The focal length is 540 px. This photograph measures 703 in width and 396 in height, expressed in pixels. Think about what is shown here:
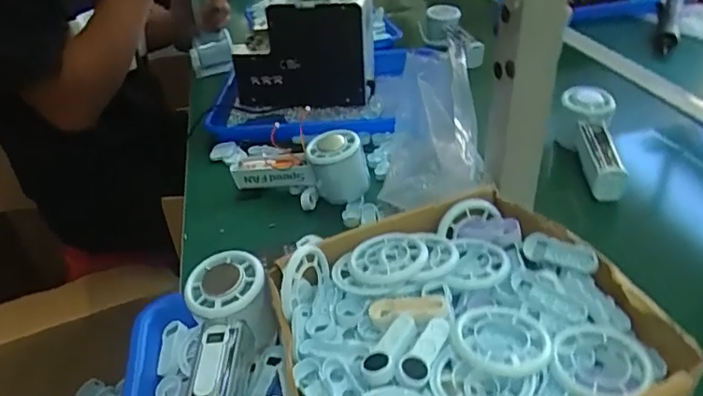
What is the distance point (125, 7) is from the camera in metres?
0.899

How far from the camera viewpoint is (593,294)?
34.5cm

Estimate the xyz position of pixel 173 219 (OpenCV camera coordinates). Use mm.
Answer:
(-254, 30, 778)

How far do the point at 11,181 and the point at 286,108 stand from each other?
28.16 inches

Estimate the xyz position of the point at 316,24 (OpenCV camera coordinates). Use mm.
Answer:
(-44, -217, 680)

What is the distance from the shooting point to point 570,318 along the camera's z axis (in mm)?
340

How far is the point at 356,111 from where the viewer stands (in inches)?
29.62

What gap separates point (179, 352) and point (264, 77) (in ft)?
1.426

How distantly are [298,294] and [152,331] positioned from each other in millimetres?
139

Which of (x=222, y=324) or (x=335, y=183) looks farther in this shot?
(x=335, y=183)

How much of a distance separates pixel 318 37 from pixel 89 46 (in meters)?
0.307

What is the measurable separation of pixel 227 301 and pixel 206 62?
63.0 centimetres

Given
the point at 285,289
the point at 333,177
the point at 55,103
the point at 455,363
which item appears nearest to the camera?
the point at 455,363

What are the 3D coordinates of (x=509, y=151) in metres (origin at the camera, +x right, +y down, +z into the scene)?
(0.143, -0.042, 0.490)

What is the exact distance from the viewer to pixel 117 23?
0.960 m

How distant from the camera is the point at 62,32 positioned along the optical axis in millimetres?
686

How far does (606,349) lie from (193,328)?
301 millimetres

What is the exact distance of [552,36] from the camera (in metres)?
0.415

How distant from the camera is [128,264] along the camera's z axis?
0.941 m

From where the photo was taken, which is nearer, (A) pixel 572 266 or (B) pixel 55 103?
(A) pixel 572 266

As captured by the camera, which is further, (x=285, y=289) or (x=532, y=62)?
(x=532, y=62)

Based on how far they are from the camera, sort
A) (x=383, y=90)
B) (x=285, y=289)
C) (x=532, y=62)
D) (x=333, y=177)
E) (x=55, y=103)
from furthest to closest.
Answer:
(x=383, y=90) → (x=55, y=103) → (x=333, y=177) → (x=532, y=62) → (x=285, y=289)

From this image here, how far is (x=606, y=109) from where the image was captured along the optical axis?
595 millimetres
